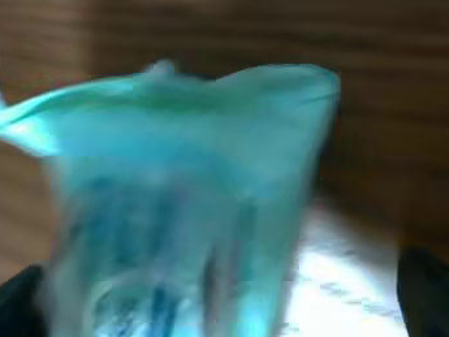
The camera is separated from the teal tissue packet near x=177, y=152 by eighty-five millimetres.
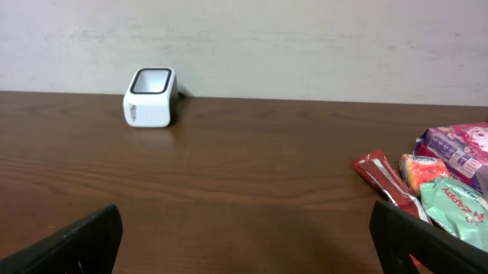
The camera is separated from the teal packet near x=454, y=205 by two hundred sixty-five millimetres.
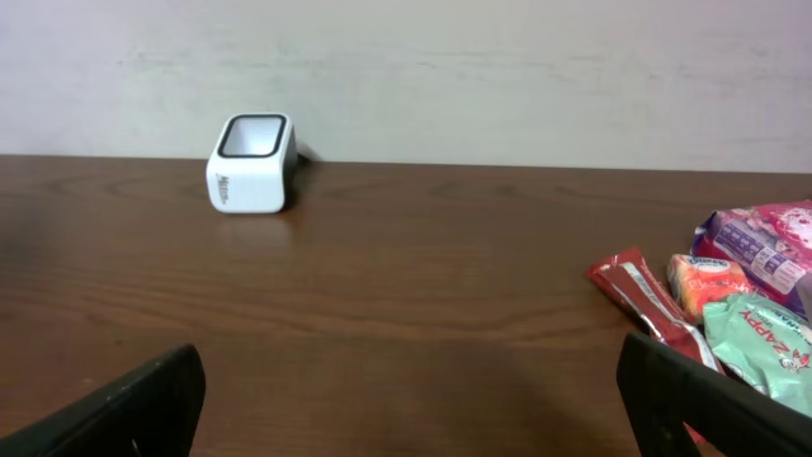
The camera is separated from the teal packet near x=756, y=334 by two hundred sixty-seven millimetres.
